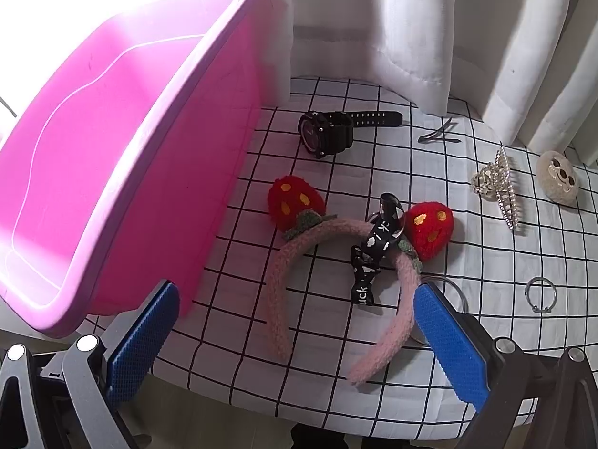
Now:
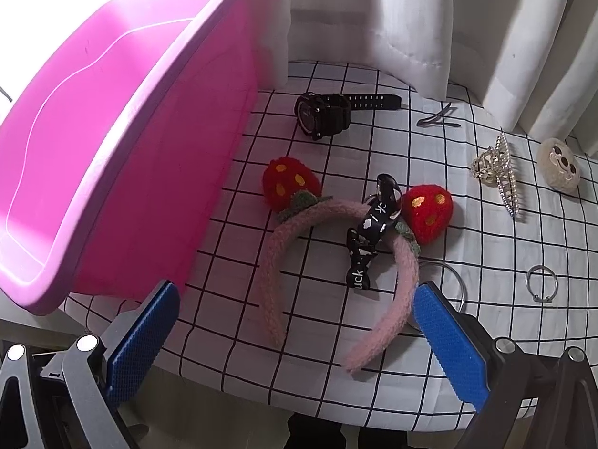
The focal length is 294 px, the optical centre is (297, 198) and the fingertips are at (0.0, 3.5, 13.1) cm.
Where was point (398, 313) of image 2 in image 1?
[402, 327]
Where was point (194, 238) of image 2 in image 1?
[200, 256]
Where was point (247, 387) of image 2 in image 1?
[255, 400]
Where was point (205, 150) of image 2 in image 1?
[212, 171]
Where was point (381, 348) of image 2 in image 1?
[385, 360]
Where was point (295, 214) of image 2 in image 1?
[301, 233]
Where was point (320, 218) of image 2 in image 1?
[324, 237]
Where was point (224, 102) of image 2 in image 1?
[229, 120]
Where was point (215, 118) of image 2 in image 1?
[221, 139]
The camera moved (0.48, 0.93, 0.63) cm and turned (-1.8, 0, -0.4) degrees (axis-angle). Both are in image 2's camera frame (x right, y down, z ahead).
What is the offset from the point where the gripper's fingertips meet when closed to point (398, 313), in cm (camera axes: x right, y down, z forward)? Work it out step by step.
Match in image 1: (402, 327)
Lens distortion: too large to triangulate
Depth ≈ 22.9 cm
Right of the camera ≈ 8.7 cm
Down from the camera ≈ 9.8 cm
From the fingertips = (right, down, depth) − fingertips = (8.7, 9.8, 22.9) − (0.0, 3.5, 13.1) = (8.7, 6.3, 9.8) cm
Between the fingers? no
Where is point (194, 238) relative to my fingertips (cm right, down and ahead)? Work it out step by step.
Match in image 1: (200, 256)
Lens distortion: small
Without the rotation = (200, 256) rotated by (1.8, 0, 0.4) degrees = (200, 246)
Shift in y = 246 − 238 = 8 px, too small to triangulate
Depth ≈ 28.5 cm
Right of the camera ≈ -10.5 cm
Down from the camera ≈ 4.1 cm
From the fingertips = (right, down, depth) − fingertips = (-10.5, 4.1, 28.5) − (0.0, 3.5, 13.1) = (-10.5, 0.6, 15.4) cm
Between the fingers? no
